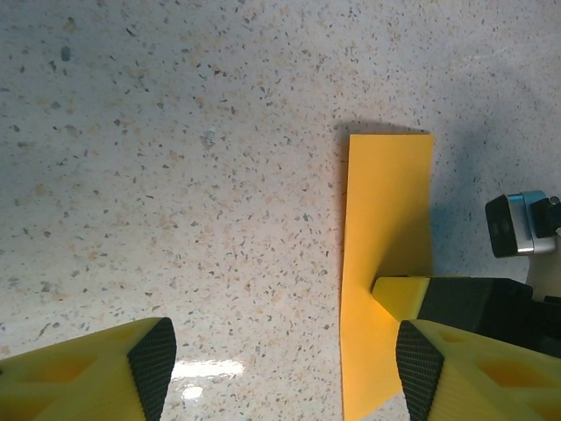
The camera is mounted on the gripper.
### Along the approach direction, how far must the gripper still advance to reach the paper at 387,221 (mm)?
143 mm.

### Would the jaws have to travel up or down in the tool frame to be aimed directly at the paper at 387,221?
Down.

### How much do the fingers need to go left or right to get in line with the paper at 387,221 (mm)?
Right 71 mm.

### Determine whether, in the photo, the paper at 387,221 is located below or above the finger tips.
Above.

